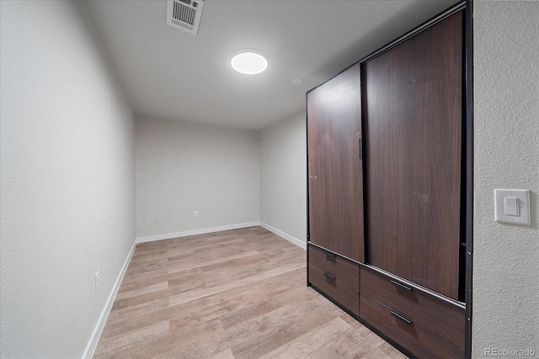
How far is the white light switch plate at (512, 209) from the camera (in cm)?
70.7
